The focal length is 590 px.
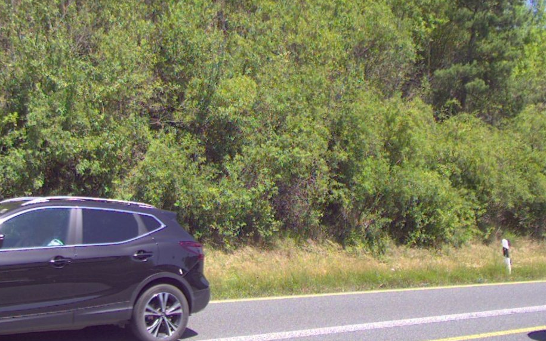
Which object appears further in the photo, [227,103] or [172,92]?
[172,92]

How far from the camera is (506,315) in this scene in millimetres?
9595

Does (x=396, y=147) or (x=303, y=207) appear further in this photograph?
(x=396, y=147)

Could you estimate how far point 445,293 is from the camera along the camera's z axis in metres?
11.9

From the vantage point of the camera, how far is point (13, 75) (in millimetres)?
12648

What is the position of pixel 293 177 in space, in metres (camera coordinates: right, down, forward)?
(0.51, 0.22, 16.66)

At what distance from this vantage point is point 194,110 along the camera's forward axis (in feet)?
51.8

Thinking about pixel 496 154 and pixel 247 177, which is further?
pixel 496 154

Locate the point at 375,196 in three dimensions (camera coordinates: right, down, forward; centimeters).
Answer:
(294, 77, 1813)

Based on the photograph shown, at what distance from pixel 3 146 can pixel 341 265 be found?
847cm

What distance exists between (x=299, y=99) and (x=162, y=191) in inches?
198

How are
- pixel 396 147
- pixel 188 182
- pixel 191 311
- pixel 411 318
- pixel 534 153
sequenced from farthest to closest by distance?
pixel 534 153 → pixel 396 147 → pixel 188 182 → pixel 411 318 → pixel 191 311

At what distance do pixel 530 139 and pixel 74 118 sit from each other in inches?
823

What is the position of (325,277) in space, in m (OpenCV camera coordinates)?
(1.09, 2.21, 12.81)

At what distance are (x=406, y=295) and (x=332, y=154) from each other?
7.01 meters

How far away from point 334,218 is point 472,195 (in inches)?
269

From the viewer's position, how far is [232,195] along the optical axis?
14501mm

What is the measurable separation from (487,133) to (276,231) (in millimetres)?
13016

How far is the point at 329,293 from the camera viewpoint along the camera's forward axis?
11169mm

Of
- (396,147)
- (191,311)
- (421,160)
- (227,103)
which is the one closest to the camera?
(191,311)

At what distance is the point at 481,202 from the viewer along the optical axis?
22.5m

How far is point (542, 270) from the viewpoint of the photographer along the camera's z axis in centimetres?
1811

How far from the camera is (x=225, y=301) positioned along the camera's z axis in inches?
275
